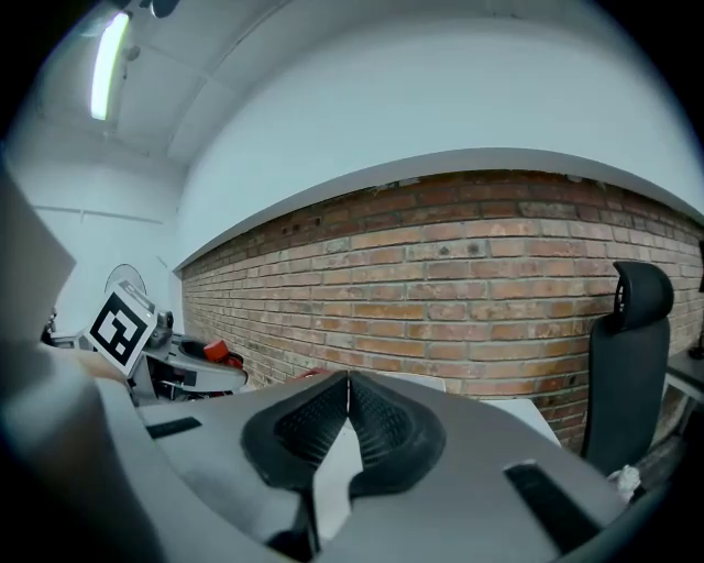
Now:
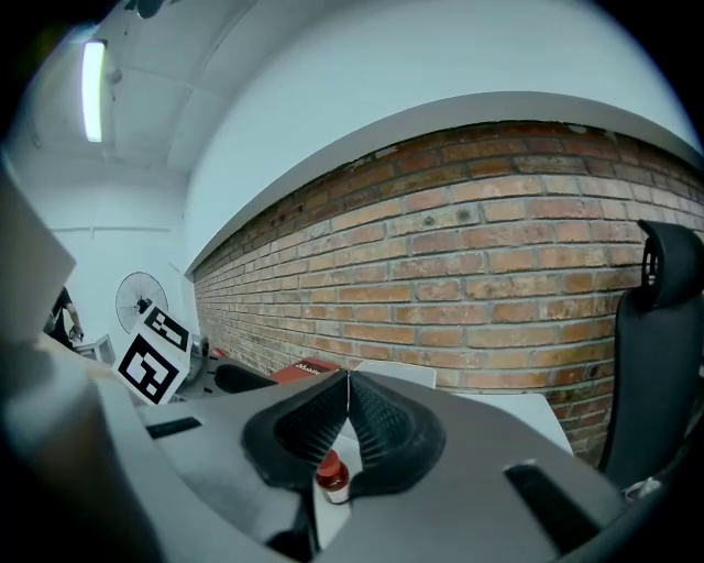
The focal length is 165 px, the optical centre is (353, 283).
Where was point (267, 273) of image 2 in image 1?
[275, 281]
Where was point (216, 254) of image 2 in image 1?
[213, 254]
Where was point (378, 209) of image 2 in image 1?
[399, 234]
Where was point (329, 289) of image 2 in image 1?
[344, 303]
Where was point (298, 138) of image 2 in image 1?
[329, 154]
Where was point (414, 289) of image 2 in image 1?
[427, 309]
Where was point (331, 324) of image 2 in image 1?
[343, 337]
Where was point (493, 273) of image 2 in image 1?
[493, 299]
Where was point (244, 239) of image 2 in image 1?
[249, 243]
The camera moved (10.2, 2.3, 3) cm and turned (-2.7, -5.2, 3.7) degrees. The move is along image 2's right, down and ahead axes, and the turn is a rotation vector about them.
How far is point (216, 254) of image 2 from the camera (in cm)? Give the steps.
Same point in image 1: (213, 254)
Lens distortion: too large to triangulate
Estimated depth: about 112.8 cm
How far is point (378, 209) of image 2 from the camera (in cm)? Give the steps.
Same point in image 1: (399, 234)
Lens distortion: small
Corrected for the turn = (399, 234) rotated by (2.7, 5.2, -3.7) degrees = (413, 220)
Shift in x = 413 - 378 = 35 px
Pixels from centre = 413 - 353 = 60 px
Depth = (focal length * move right - pixels from centre * move ahead) / shift = (165 * 10.2 - 60 * 3) / 35 = (1683 - 180) / 35 = 1503 / 35 = 42.9 cm
